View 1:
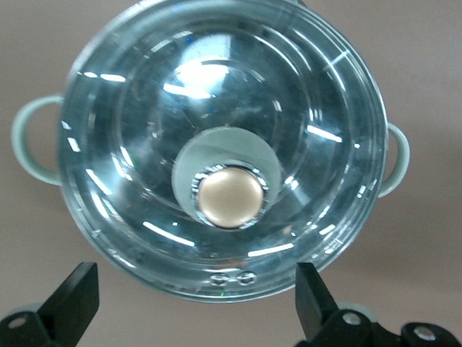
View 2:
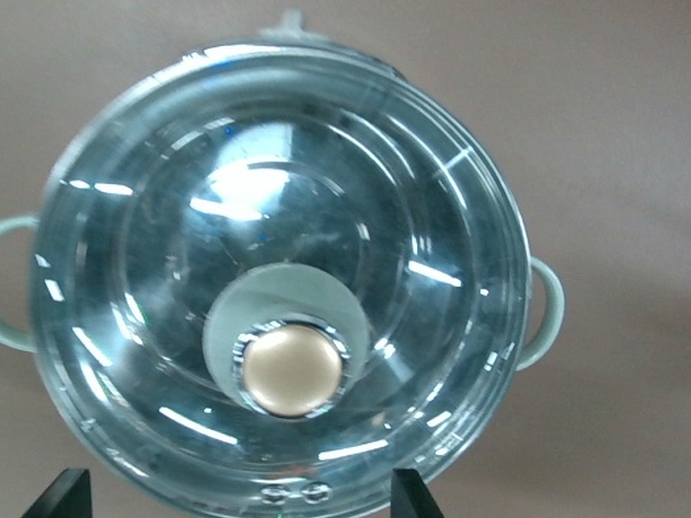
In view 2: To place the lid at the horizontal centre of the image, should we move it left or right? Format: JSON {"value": "right"}
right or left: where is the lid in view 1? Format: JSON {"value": "left"}
